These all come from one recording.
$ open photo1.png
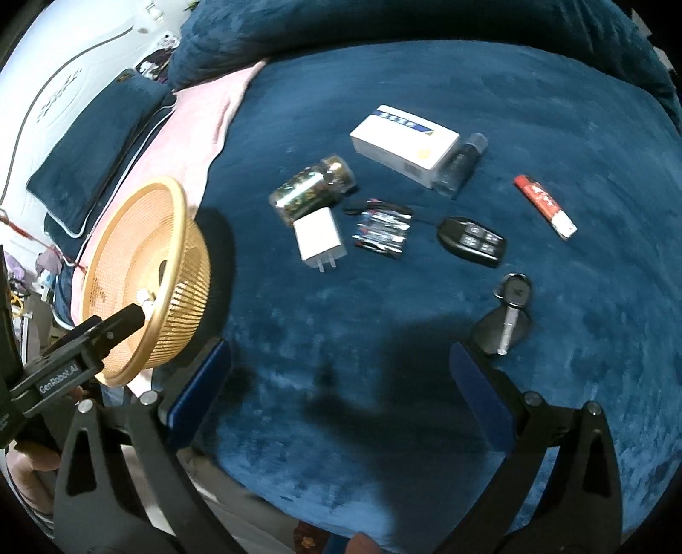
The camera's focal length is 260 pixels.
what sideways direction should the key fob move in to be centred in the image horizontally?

left

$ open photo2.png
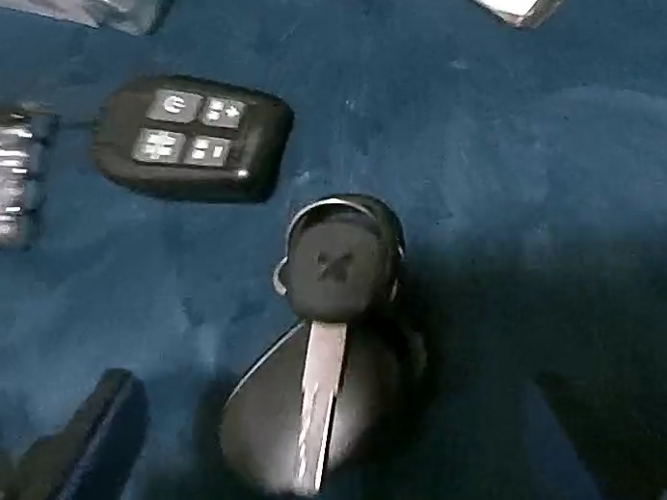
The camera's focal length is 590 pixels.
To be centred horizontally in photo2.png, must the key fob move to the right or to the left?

right

